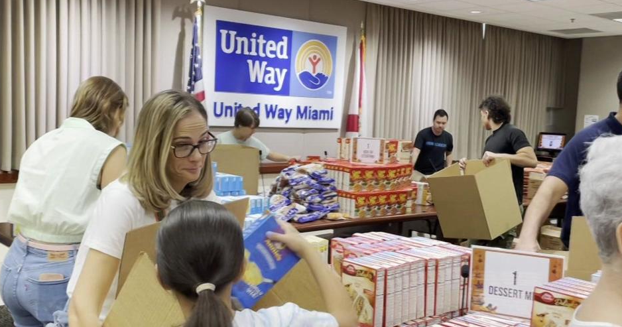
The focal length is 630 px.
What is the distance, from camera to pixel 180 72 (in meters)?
6.42

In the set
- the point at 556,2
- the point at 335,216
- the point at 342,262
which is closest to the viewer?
the point at 342,262

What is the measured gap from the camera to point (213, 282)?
1097 millimetres

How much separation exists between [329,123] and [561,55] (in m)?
5.28

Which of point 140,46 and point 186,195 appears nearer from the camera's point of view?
point 186,195

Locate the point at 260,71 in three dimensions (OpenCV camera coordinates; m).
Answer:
(-0.55, -1.00, 6.88)

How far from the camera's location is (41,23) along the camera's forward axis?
17.2 feet

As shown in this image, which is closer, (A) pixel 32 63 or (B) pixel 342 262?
(B) pixel 342 262

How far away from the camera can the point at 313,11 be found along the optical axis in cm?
741

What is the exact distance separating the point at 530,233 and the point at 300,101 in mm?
5204

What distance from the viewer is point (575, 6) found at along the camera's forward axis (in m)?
7.44

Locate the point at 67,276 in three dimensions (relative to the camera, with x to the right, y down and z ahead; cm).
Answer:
(-81, 38, 207)

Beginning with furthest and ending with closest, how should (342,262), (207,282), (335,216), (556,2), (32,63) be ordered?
1. (556,2)
2. (32,63)
3. (335,216)
4. (342,262)
5. (207,282)

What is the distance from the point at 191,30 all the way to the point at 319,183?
3.07 metres

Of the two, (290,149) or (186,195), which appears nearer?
(186,195)

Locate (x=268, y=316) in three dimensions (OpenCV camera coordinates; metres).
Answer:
(-0.08, 0.29, 1.21)

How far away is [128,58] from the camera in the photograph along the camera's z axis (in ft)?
19.3

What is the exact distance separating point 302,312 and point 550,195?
1.61 m

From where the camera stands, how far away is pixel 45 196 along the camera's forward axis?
6.76ft

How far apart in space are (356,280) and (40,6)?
4572 millimetres

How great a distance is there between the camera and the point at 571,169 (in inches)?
101

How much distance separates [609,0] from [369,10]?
8.87 feet

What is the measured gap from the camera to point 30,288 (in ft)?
6.62
